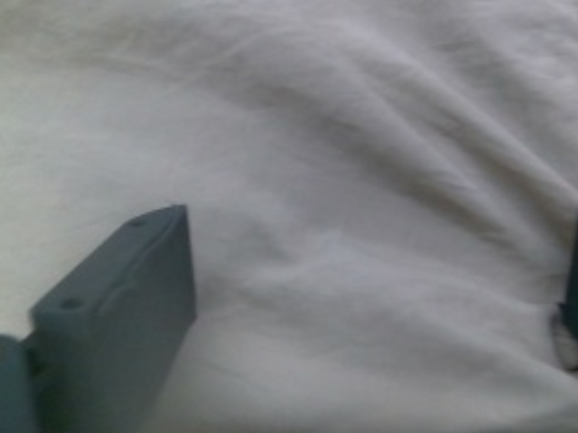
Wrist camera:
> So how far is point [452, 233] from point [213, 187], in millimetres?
Point [213, 187] lies at a distance from point [452, 233] of about 53 mm.
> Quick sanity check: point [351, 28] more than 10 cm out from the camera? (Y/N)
Y
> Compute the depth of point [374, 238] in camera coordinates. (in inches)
Point [374, 238] appears at a camera distance of 4.1 in.
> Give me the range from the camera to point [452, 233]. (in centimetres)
The distance between the lens and point [452, 233] is 10.2 cm.
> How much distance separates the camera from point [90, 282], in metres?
Point [90, 282] lies at roughly 0.072 m from the camera.
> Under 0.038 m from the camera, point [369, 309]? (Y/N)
N
